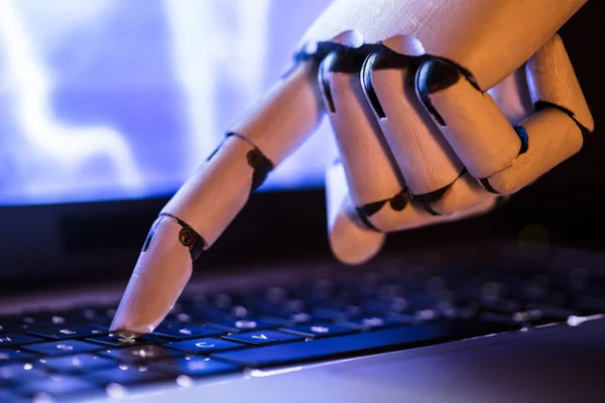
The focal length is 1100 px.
1. Where along the depth axis is the keyboard key at (357,344), counting from the camera, in cm? Just the number.
29.7
2. Report the point-to-point distance between the wooden finger segment at (356,133) and the keyboard key at (357,344). Report lengths in cm. Just the number.
5.7
